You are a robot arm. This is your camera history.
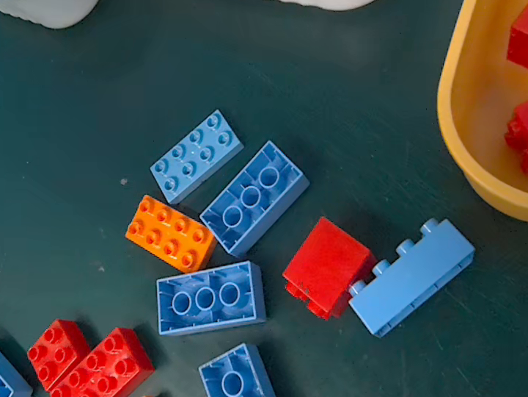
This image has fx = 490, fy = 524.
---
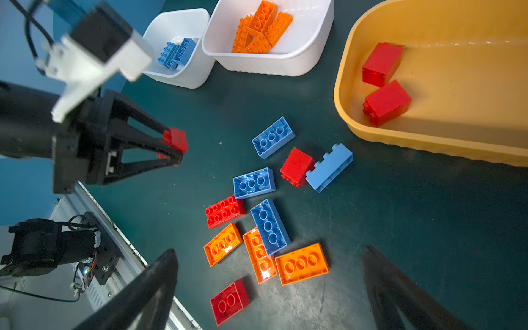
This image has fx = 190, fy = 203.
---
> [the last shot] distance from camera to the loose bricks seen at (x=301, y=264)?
Approximately 24.4 cm.
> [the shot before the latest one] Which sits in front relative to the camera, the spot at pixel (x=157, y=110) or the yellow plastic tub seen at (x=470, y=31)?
The nearer one is the yellow plastic tub seen at (x=470, y=31).
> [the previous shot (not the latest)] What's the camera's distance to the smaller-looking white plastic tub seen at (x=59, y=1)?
About 39.6 cm.
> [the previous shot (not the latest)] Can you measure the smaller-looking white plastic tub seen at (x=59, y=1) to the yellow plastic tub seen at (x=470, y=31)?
Straight line: 31.4 cm.
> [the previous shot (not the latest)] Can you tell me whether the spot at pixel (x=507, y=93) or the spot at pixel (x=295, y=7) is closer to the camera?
I'd say the spot at pixel (x=507, y=93).
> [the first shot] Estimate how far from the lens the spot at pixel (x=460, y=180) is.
The depth is 29.9 cm.
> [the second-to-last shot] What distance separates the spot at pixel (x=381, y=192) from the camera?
It's roughly 31.1 cm from the lens.
